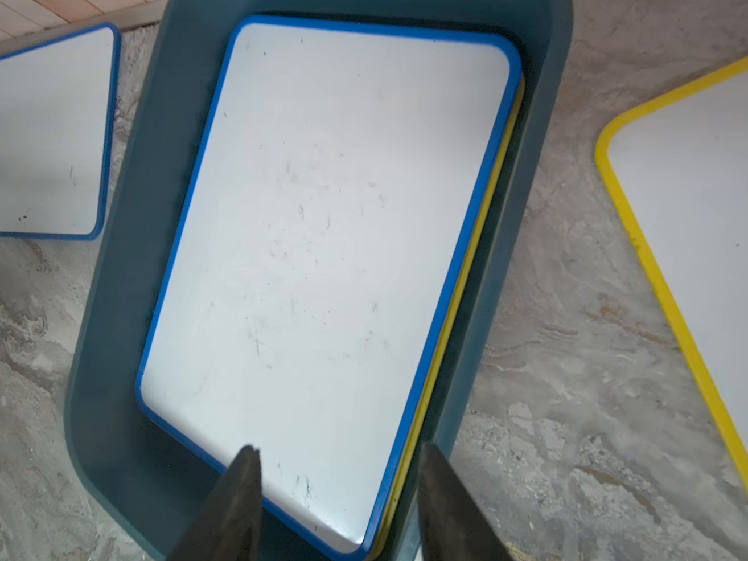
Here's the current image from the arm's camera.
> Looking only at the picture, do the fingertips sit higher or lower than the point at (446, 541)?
higher
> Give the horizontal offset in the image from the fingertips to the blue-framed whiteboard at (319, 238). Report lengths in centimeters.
left: 1.7
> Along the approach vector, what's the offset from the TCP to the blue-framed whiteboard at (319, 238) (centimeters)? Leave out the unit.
16.3
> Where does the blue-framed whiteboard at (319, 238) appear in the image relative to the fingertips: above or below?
above
